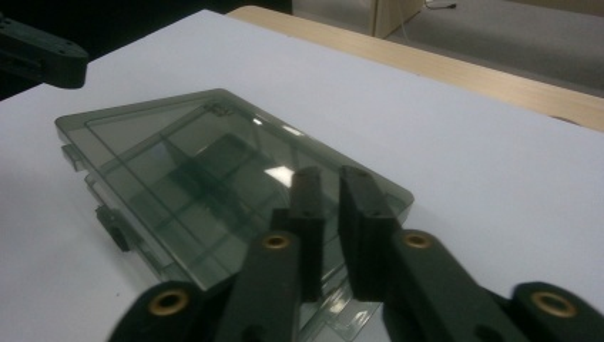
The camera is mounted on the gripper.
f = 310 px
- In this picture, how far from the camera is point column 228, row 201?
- 23.8 centimeters
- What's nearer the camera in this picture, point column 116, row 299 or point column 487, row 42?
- point column 116, row 299
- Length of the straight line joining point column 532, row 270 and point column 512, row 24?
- 215.0 centimeters
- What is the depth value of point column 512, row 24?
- 180.5 centimeters
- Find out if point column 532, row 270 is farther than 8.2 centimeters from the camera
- yes
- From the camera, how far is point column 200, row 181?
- 24.6 centimeters
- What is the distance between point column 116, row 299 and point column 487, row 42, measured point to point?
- 204.9 centimeters
